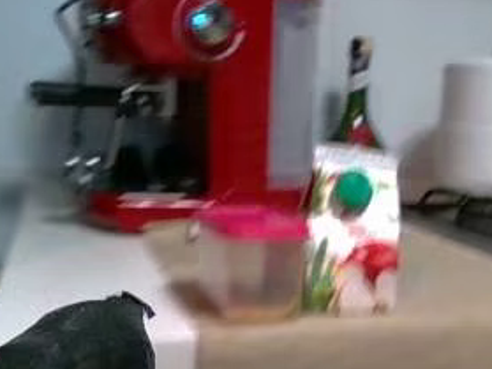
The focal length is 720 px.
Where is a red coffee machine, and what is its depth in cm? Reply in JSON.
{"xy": [200, 62], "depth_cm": 76.3}
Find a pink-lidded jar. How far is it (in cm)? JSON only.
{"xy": [251, 244], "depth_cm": 46.4}
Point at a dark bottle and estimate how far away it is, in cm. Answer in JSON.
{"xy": [353, 129], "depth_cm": 95.3}
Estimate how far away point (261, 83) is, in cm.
78.9
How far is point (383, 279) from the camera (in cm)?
52.1
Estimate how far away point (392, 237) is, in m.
0.519
